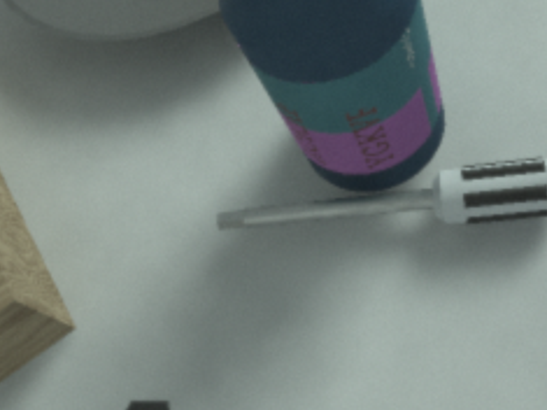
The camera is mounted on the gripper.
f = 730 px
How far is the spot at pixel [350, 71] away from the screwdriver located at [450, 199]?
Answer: About 0.060 m
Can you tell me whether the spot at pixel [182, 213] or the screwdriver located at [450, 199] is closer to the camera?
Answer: The screwdriver located at [450, 199]
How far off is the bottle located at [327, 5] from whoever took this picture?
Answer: About 0.179 m
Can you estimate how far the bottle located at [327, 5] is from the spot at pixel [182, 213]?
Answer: About 0.122 m
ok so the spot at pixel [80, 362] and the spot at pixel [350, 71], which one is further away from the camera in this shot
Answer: The spot at pixel [80, 362]
